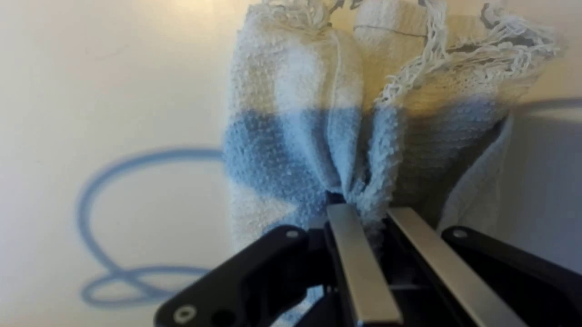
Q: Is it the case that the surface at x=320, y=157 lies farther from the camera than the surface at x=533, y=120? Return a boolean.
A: false
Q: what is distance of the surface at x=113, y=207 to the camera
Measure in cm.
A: 20.2 cm
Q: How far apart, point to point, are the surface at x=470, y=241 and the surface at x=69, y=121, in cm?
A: 20.4 cm
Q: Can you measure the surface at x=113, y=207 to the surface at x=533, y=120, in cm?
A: 24.9 cm
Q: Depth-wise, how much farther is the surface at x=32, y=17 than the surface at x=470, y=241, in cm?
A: 5.0 cm
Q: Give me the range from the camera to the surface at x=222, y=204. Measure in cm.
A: 20.1 cm
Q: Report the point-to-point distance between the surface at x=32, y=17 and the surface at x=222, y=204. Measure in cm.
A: 13.6 cm
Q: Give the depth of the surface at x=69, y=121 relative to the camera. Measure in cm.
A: 18.5 cm
